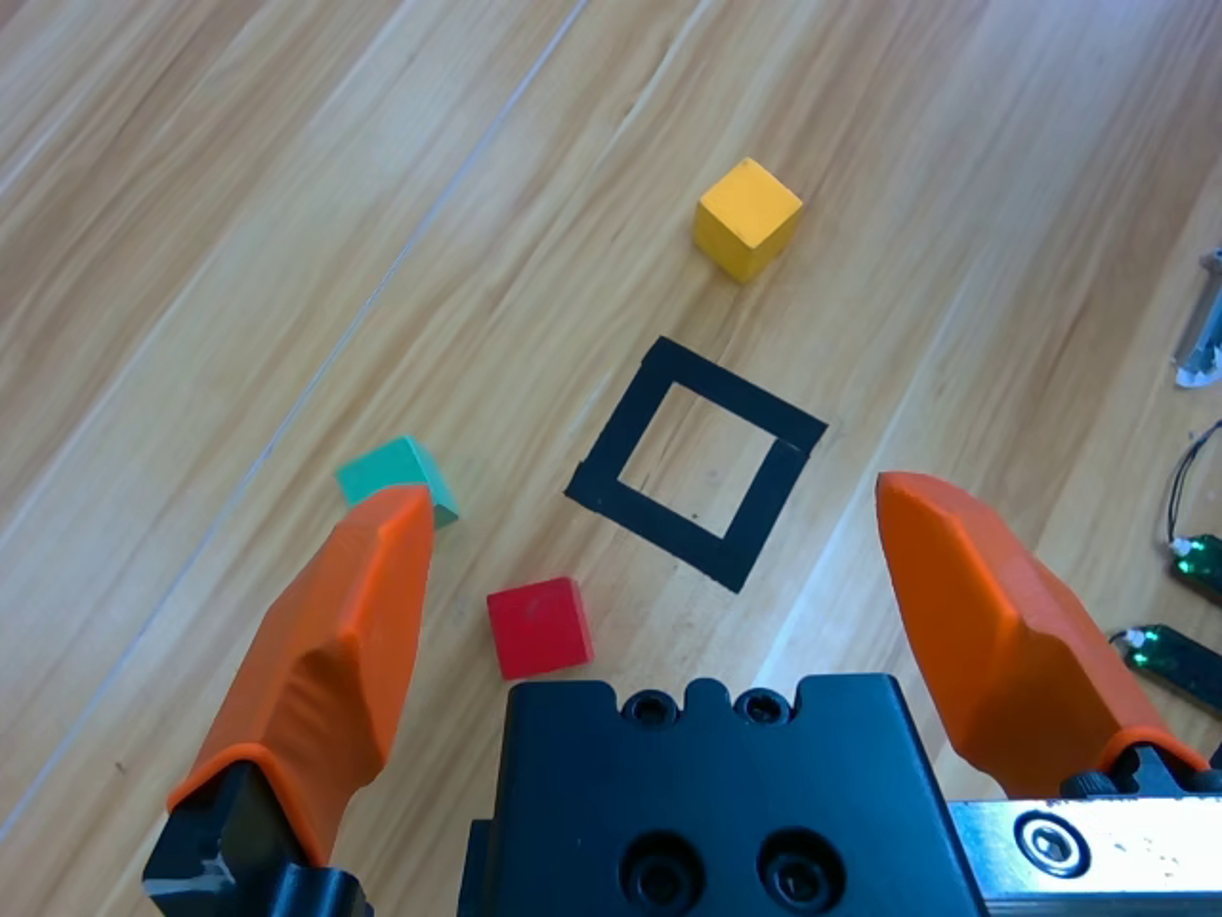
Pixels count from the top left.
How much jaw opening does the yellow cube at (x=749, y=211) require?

about 5 cm

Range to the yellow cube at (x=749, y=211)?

about 38 cm

